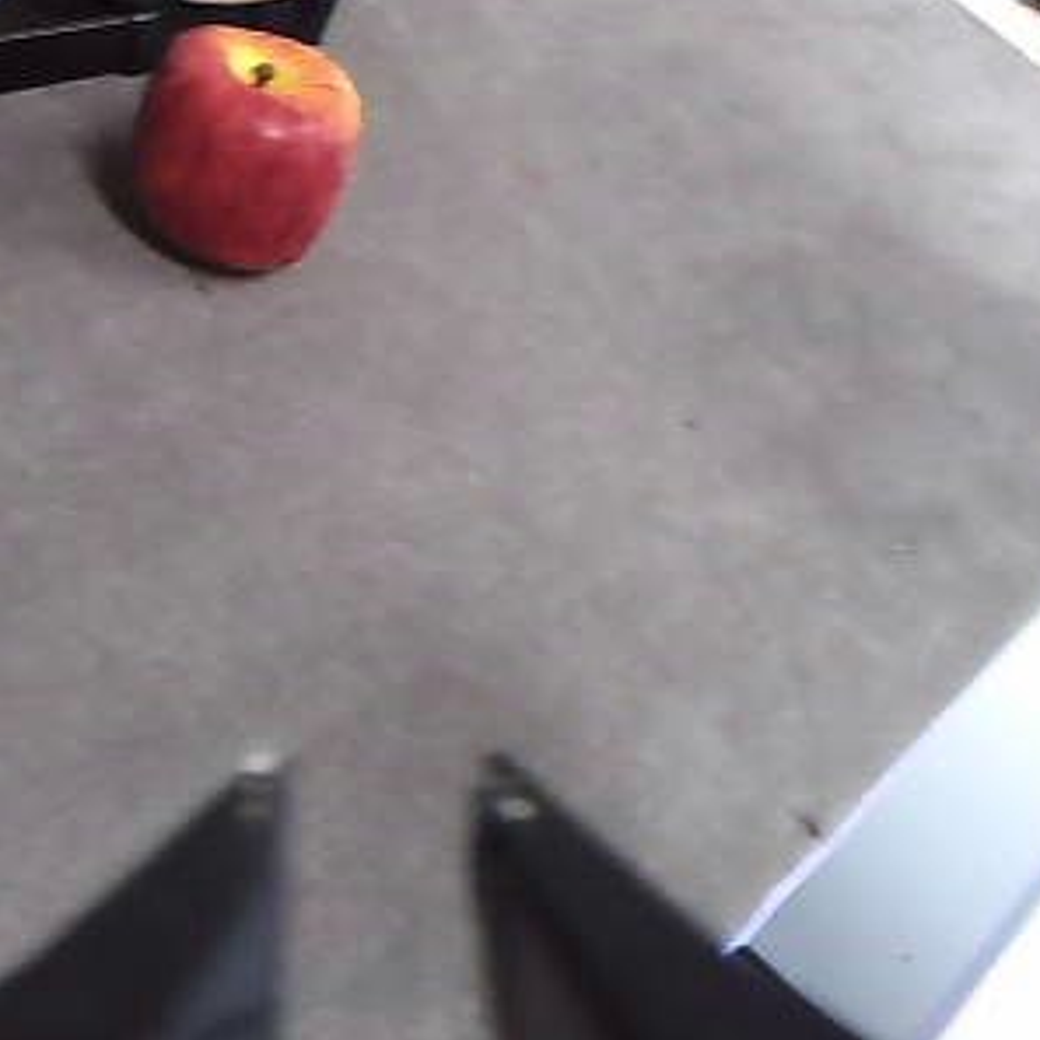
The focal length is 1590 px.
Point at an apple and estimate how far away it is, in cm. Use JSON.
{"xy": [253, 117], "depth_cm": 48.2}
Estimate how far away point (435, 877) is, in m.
0.402
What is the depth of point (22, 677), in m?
0.392
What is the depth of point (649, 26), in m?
0.785
